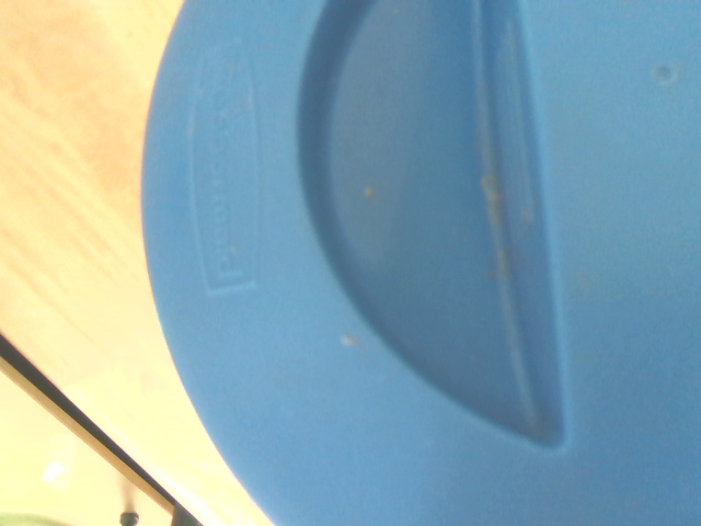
**Tell me the distance from the viewpoint to pixel column 72, row 354.**
0.368 metres

**farther from camera: pixel column 69, row 19 or pixel column 84, row 247?**
pixel column 84, row 247

**how far is pixel column 72, row 354 from pixel column 14, row 88 in real life**
0.147 metres

**I'd like the distance from the camera to pixel column 20, row 320.**
0.355 metres

**What distance separates pixel column 69, row 19 from pixel column 185, row 486?**
0.281 metres

**quick q: pixel column 14, row 88 farther from cam than pixel column 185, row 486? Write 1 for yes and 0 for no.**
0

**Compute the norm of the vector from pixel column 84, row 247 to pixel column 20, row 320.**
0.060 metres

**Pixel column 1, row 126: more than 0.2 metres from the lens or not? Write 1 for yes and 0 for no.**
1

